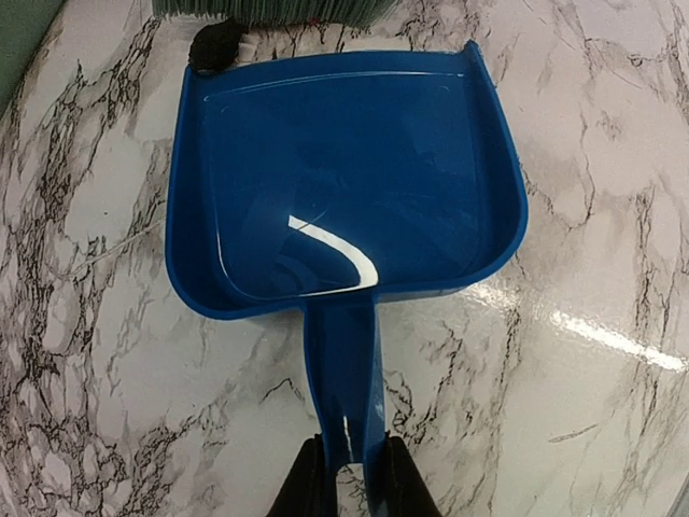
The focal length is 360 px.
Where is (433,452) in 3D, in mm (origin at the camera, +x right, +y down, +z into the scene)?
(34, 78, 136)

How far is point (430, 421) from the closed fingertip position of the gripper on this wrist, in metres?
0.054

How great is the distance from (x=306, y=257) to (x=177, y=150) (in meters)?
0.063

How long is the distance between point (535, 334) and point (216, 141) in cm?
15.3

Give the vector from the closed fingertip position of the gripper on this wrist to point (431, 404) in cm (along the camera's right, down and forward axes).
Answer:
(3.1, 0.2, 4.4)

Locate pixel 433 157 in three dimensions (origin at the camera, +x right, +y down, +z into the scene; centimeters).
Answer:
(3.1, -4.1, 13.1)

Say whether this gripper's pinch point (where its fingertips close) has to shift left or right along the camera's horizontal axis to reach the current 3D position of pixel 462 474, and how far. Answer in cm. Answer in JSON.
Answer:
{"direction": "right", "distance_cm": 4.7}

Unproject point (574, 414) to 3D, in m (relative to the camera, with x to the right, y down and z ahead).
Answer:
(0.103, 0.068, 0.136)

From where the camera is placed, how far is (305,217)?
5.13 inches

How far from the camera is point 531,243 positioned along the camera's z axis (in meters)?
0.139

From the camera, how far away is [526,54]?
142 millimetres

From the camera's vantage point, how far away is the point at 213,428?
136 millimetres

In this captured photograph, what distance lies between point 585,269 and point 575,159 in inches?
1.98

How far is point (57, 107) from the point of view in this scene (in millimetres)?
140

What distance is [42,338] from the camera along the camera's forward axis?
13.6 centimetres

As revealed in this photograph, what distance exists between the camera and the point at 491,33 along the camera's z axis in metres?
0.142

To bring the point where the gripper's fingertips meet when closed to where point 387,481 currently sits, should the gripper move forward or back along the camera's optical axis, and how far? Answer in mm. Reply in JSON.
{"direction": "back", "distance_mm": 25}

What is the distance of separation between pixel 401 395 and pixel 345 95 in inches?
4.76

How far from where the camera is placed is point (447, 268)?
0.410 ft

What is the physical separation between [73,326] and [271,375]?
0.334 feet

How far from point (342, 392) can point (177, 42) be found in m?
0.172

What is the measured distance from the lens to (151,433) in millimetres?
135
